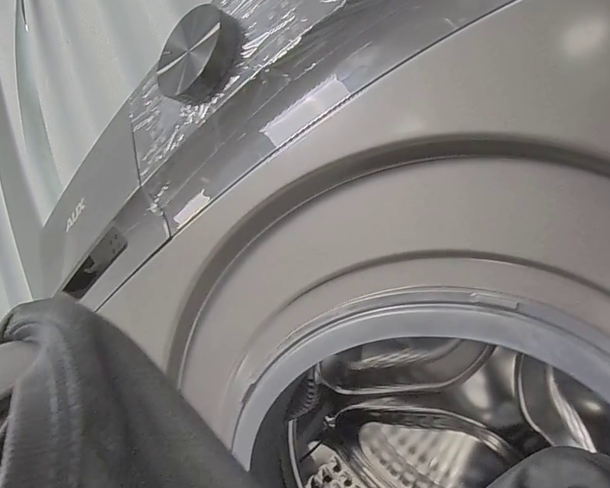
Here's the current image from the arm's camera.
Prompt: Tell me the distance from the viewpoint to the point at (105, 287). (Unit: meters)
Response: about 0.319 meters

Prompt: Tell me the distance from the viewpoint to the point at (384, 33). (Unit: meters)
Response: about 0.181 meters

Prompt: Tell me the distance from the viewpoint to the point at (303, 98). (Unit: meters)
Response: about 0.206 meters

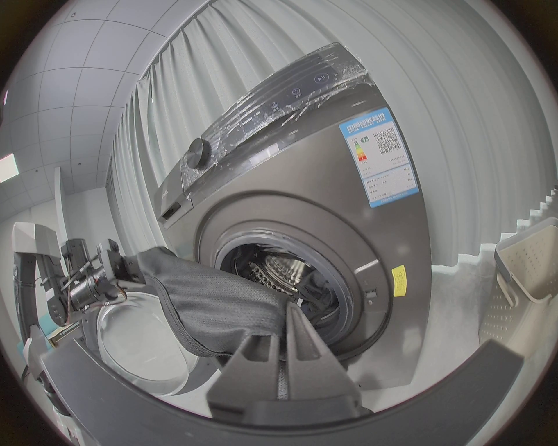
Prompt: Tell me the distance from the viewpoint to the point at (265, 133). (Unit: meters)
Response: about 0.194 meters

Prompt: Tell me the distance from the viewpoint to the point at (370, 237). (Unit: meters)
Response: about 0.185 meters

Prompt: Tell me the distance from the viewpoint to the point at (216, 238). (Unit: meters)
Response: about 0.320 meters

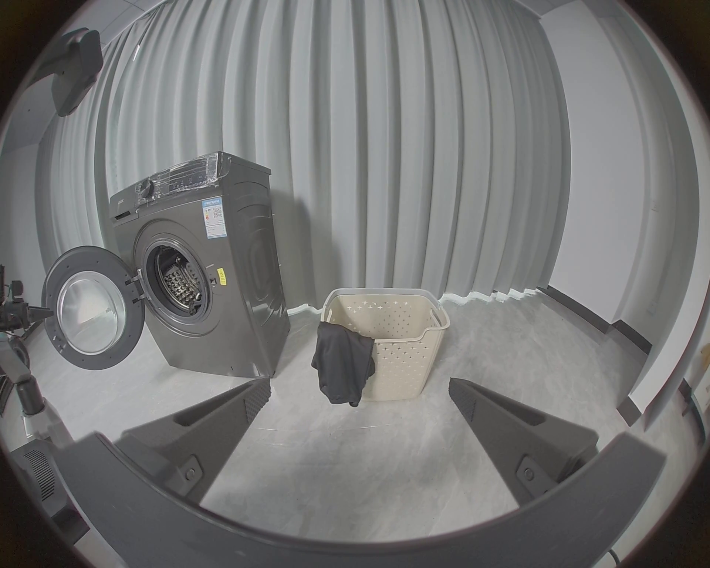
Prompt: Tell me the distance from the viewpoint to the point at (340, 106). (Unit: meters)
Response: about 0.786 meters

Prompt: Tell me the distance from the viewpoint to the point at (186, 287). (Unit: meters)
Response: about 0.686 meters

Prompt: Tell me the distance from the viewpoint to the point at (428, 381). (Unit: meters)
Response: about 0.729 meters

